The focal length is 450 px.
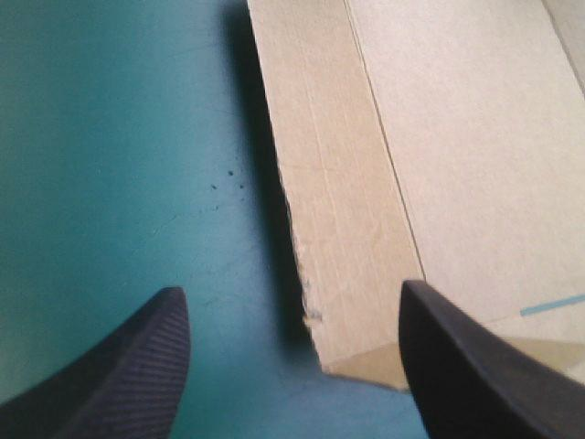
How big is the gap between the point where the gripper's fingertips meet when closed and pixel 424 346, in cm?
3.5

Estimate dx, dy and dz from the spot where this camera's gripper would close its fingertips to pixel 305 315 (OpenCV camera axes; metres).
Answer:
(0.007, 0.026, 0.102)

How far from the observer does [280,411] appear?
9.40 inches

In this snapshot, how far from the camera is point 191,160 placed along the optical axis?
0.27 m

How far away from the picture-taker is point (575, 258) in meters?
0.31

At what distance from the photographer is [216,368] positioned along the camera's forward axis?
0.24m

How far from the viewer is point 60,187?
24.6 centimetres

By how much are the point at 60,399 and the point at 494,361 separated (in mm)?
71

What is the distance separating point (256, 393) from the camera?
23.8 cm

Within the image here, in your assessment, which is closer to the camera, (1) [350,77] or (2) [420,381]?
(2) [420,381]

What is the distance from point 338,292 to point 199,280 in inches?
2.99

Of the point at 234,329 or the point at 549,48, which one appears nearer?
the point at 234,329

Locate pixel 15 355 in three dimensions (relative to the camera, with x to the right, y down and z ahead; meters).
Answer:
(-0.131, 0.076, 0.218)

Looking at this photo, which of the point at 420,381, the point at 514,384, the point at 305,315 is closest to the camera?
the point at 514,384

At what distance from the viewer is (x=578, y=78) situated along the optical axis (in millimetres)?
357

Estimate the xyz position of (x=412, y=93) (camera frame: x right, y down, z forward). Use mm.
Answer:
(87, -72, 318)

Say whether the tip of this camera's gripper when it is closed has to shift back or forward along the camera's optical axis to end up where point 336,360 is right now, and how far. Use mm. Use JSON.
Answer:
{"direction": "forward", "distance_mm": 103}

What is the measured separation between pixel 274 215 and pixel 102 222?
0.312 ft

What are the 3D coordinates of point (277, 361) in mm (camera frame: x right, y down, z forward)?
(-6, 89, 245)

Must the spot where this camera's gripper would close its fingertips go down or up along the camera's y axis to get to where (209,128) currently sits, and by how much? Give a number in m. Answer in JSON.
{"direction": "up", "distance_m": 0.073}

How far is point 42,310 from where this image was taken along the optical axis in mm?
227

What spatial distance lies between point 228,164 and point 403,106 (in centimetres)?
13.0

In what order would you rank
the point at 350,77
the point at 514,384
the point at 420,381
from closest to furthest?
the point at 514,384, the point at 420,381, the point at 350,77

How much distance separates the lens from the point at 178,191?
0.852 feet

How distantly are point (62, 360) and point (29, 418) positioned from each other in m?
0.18

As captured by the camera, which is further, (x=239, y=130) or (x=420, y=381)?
(x=239, y=130)

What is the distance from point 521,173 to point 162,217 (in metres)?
0.24
